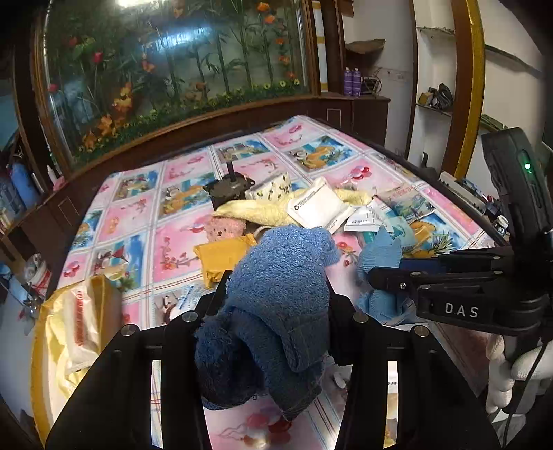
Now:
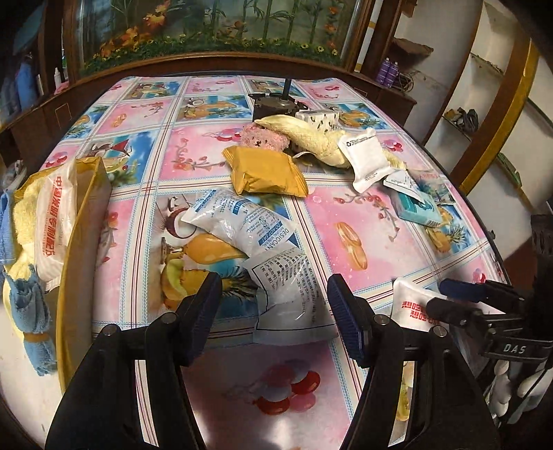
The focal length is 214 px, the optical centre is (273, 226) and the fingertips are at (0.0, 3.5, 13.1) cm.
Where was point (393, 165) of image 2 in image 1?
[355, 203]
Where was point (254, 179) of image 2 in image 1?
[216, 273]
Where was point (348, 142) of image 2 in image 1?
[296, 205]
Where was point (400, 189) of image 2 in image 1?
[362, 228]
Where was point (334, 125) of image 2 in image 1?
[286, 187]
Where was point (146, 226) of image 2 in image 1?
[151, 324]
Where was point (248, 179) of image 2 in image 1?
[211, 274]
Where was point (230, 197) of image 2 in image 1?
[202, 291]
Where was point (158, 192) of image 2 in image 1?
[155, 293]
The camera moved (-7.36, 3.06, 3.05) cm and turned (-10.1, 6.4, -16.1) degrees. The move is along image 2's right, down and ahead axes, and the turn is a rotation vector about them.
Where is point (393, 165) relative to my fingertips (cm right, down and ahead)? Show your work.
Match in image 1: (355, 203)
Lens distortion: too large to triangulate
Depth ≈ 26.2 cm
Right of the camera ≈ 17.1 cm
Down from the camera ≈ -8.6 cm
From the fingertips = (right, down, depth) − fingertips = (17.1, -8.6, 26.2) − (0.0, 3.5, 13.1) = (17.1, -12.1, 13.1) cm
Between the fingers? no
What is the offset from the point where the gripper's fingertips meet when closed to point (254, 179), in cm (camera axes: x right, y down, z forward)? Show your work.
Match in image 1: (216, 273)
Lens distortion: small
With the camera's turn undone = (216, 273) rotated by (10.1, -6.4, 16.1) degrees = (185, 215)
Shift in x = 185 − 254 = -69 px
Pixels from centre = 185 − 273 = -88 px
Depth = (focal length × move right − pixels from centre × move ahead) / shift = (214 × (-7.36) − (-88) × 3.05) / (-69) = (-1575.04 − (-268.4)) / (-69) = -1306.64 / (-69) = 18.9 cm
Right of the camera ≈ -1.8 cm
Down from the camera ≈ -4.3 cm
From the fingertips = (right, down, depth) − fingertips = (-1.8, -4.3, 18.9) − (0.0, 3.5, 13.1) = (-1.8, -7.8, 5.8) cm
Between the fingers? no
